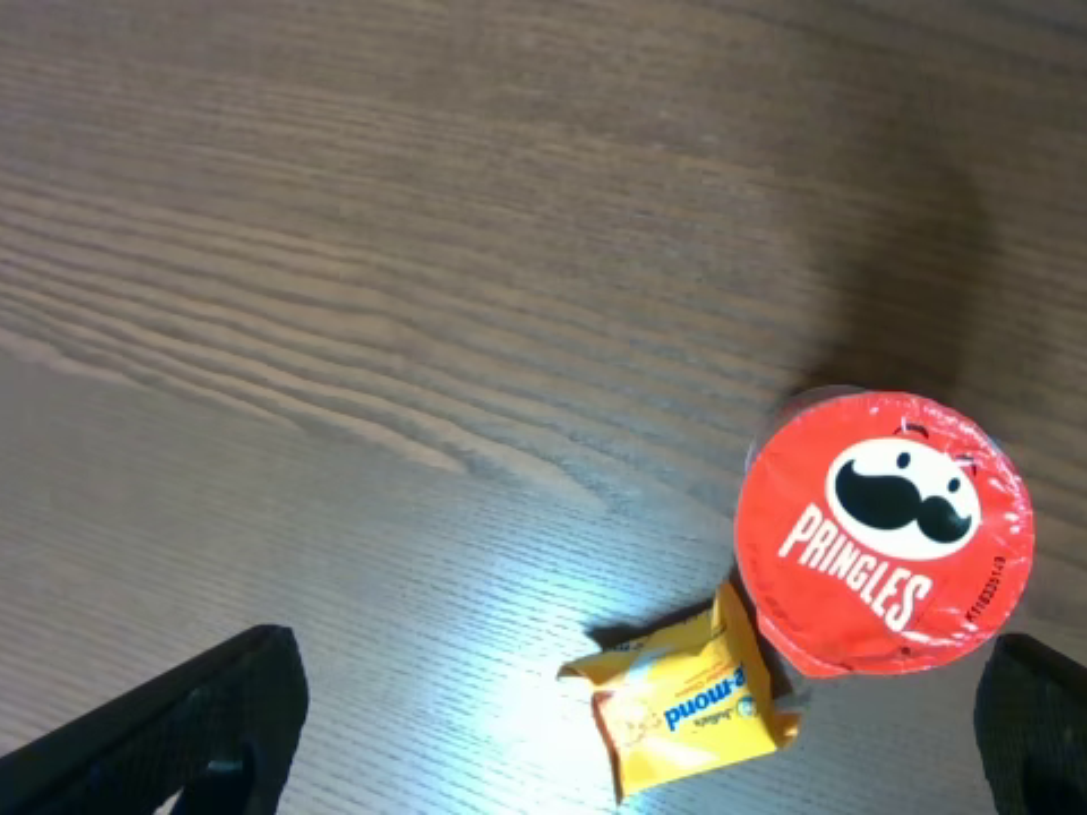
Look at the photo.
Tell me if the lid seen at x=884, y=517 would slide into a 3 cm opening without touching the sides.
Nope.
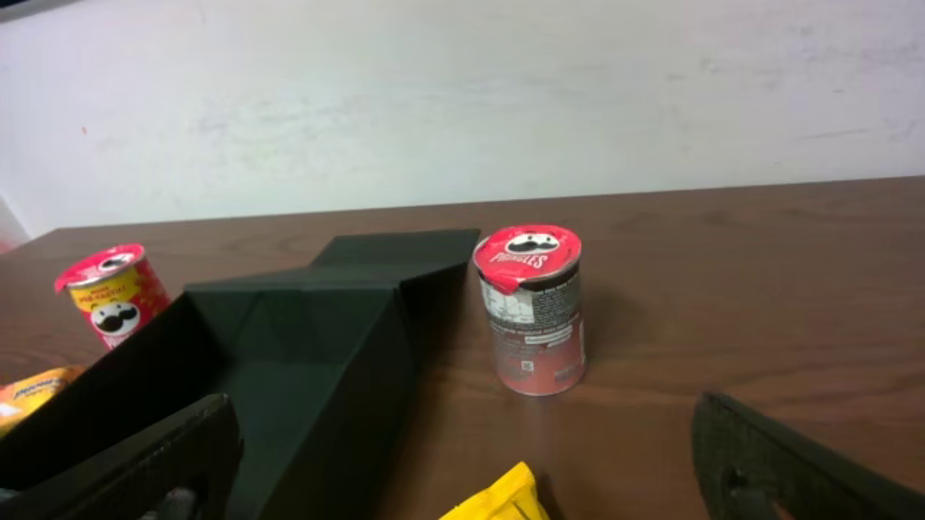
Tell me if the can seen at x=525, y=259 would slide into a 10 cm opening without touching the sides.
Yep.
